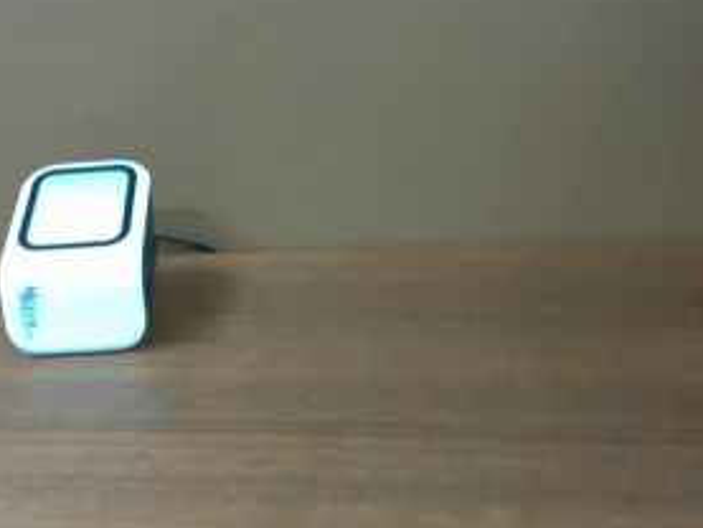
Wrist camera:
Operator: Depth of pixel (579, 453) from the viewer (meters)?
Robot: 0.410
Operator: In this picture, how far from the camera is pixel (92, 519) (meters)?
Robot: 0.370
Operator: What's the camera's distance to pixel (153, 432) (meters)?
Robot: 0.431
